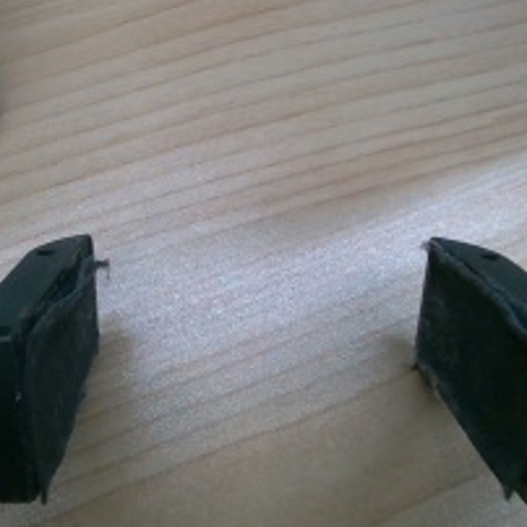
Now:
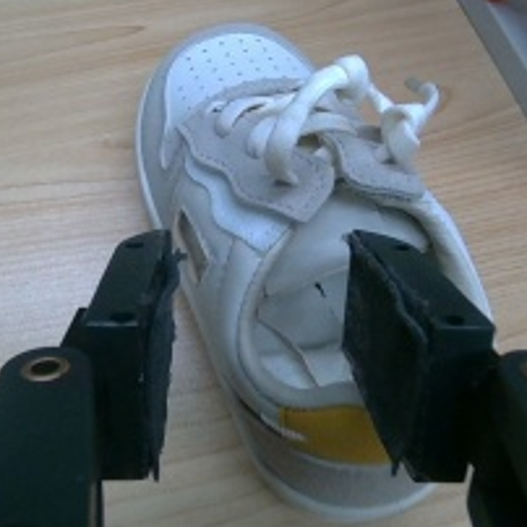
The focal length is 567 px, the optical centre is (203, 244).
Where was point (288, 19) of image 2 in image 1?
out of view
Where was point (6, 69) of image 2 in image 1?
out of view
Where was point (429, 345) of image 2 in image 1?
on the gripper
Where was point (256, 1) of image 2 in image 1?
out of view
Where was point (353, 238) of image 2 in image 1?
on the gripper
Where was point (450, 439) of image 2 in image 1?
on the gripper
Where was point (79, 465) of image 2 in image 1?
on the gripper
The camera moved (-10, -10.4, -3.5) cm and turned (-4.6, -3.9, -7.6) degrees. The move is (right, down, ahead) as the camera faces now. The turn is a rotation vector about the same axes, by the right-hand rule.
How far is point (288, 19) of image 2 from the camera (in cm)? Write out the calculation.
In image 1: out of view, so can't triangulate
Depth by eye ≈ 24.4 cm
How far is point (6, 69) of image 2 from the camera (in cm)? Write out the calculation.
In image 1: out of view, so can't triangulate
Depth by eye ≈ 23.1 cm
